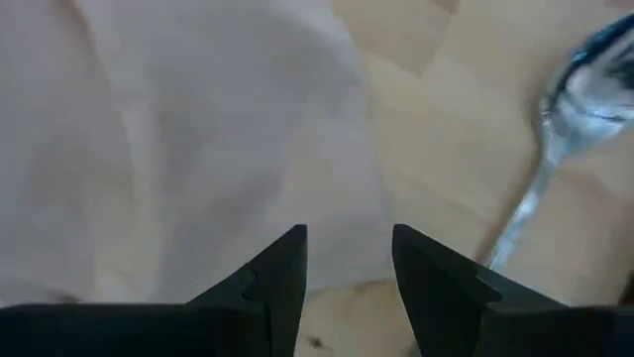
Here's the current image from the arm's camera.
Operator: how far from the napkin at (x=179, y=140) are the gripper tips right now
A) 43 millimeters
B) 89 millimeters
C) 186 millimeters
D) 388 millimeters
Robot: B)
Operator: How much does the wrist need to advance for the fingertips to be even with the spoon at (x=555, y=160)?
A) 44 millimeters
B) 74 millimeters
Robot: A)
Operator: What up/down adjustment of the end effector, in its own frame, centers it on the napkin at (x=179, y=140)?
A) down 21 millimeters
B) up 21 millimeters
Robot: B)
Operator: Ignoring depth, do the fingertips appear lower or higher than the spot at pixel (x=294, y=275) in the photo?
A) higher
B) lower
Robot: A)
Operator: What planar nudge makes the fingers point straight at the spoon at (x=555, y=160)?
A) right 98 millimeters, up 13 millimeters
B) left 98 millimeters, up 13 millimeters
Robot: A)
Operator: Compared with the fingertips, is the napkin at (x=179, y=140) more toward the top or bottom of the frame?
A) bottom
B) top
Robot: B)
